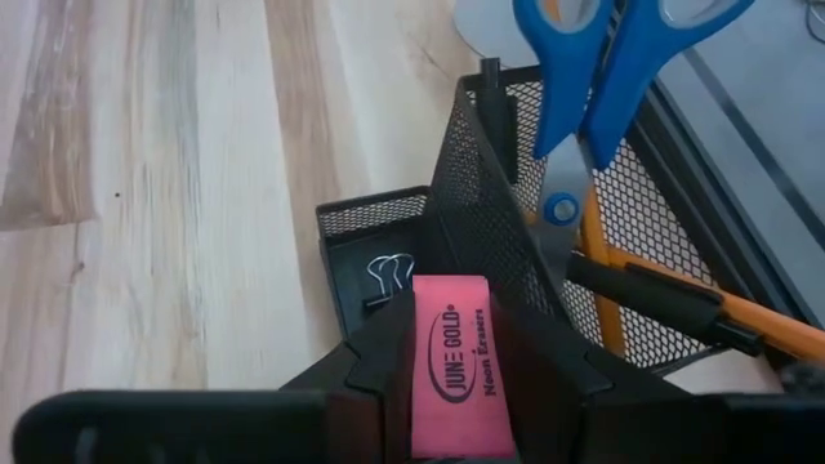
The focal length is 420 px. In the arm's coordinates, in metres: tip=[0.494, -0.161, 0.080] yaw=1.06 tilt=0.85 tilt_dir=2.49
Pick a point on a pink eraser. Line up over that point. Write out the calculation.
Pink eraser: pixel (450, 367)
Going straight down, the gripper lands at: (454, 304)
Offset right in the picture ≈ -0.004 m
Offset up in the picture ≈ -0.019 m
Picture right, in the arm's axes = (cos(yaw), sin(yaw)) = (cos(1.06), sin(1.06)) = (0.489, 0.872)
Picture up, in the arm's axes = (-sin(yaw), cos(yaw)) = (-0.872, 0.489)
Move = offset right * picture right + offset up * picture up = -0.004 * (0.489, 0.872) + (-0.019) * (-0.872, 0.489) = (0.015, -0.013) m
New position = tip + move = (0.494, -0.161) + (0.015, -0.013) = (0.509, -0.174) m
Distance to move = sqrt(0.015^2 + (-0.013)^2) = 0.01985 m
Lined up already (within 0.02 m)? 0.01985 < 0.02, so yes
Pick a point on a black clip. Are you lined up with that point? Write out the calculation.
Black clip: pixel (387, 273)
Going straight down, the gripper lands at: (454, 304)
Offset right in the picture ≈ -0.010 m
Offset up in the picture ≈ 0.043 m
Picture right, in the arm's axes = (cos(yaw), sin(yaw)) = (cos(1.06), sin(1.06)) = (0.489, 0.872)
Picture up, in the arm's axes = (-sin(yaw), cos(yaw)) = (-0.872, 0.489)
Move = offset right * picture right + offset up * picture up = -0.010 * (0.489, 0.872) + 0.043 * (-0.872, 0.489) = (-0.042, 0.012) m
New position = tip + move = (0.494, -0.161) + (-0.042, 0.012) = (0.452, -0.149) m
Distance to move = sqrt((-0.042)^2 + 0.012^2) = 0.044 m
Lined up (within 0.02 m)? 0.044 >= 0.02, so no
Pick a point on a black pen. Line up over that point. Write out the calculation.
Black pen: pixel (664, 303)
Going straight down, the gripper lands at: (454, 304)
Offset right in the picture ≈ 0.060 m
Offset up in the picture ≈ 0.001 m
Picture right, in the arm's axes = (cos(yaw), sin(yaw)) = (cos(1.06), sin(1.06)) = (0.489, 0.872)
Picture up, in the arm's axes = (-sin(yaw), cos(yaw)) = (-0.872, 0.489)
Move = offset right * picture right + offset up * picture up = 0.060 * (0.489, 0.872) + 0.001 * (-0.872, 0.489) = (0.028, 0.053) m
New position = tip + move = (0.494, -0.161) + (0.028, 0.053) = (0.522, -0.108) m
Distance to move = sqrt(0.028^2 + 0.053^2) = 0.060 m
Lined up already (within 0.02 m)? 0.060 >= 0.02, so no
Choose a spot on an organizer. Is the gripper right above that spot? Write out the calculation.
Organizer: pixel (514, 245)
Going straight down, the gripper lands at: (454, 304)
Offset right in the picture ≈ 0.018 m
Offset up in the picture ≈ 0.018 m
Picture right, in the arm's axes = (cos(yaw), sin(yaw)) = (cos(1.06), sin(1.06)) = (0.489, 0.872)
Picture up, in the arm's axes = (-sin(yaw), cos(yaw)) = (-0.872, 0.489)
Move = offset right * picture right + offset up * picture up = 0.018 * (0.489, 0.872) + 0.018 * (-0.872, 0.489) = (-0.007, 0.024) m
New position = tip + move = (0.494, -0.161) + (-0.007, 0.024) = (0.487, -0.137) m
Distance to move = sqrt((-0.007)^2 + 0.024^2) = 0.025 m
Lined up (within 0.02 m)? 0.025 >= 0.02, so no
